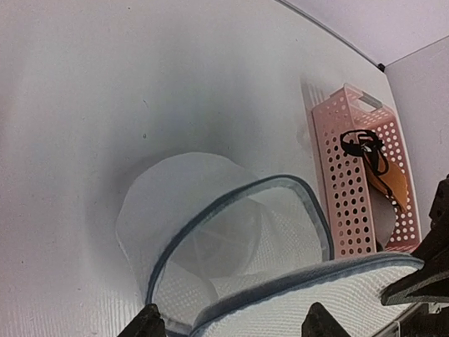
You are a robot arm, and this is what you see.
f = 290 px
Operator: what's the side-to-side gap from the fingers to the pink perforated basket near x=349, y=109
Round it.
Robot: right 17 centimeters
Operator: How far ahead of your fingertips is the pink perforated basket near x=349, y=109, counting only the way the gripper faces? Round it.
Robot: 35 centimeters
